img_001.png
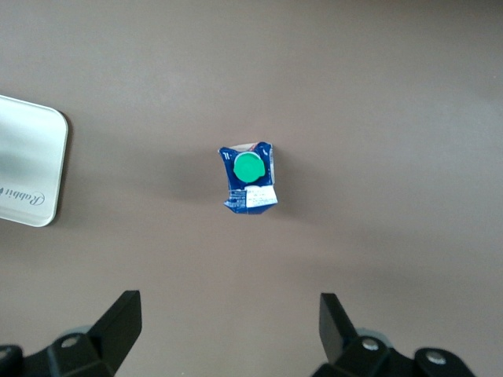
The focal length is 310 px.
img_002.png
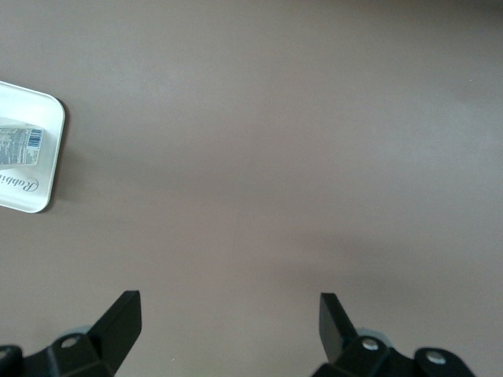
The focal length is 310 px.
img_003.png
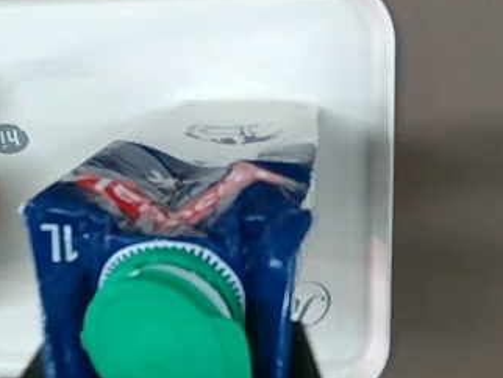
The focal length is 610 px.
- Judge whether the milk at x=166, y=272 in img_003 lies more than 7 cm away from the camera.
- yes
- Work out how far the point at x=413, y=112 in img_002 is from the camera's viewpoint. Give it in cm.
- The depth is 54.3 cm.
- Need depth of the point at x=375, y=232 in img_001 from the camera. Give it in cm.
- The point at x=375, y=232 in img_001 sits about 53.8 cm away.
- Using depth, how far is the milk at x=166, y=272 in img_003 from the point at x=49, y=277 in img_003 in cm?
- I'd say 2.5 cm.
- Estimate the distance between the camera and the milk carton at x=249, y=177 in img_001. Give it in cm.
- 33.3 cm, roughly.
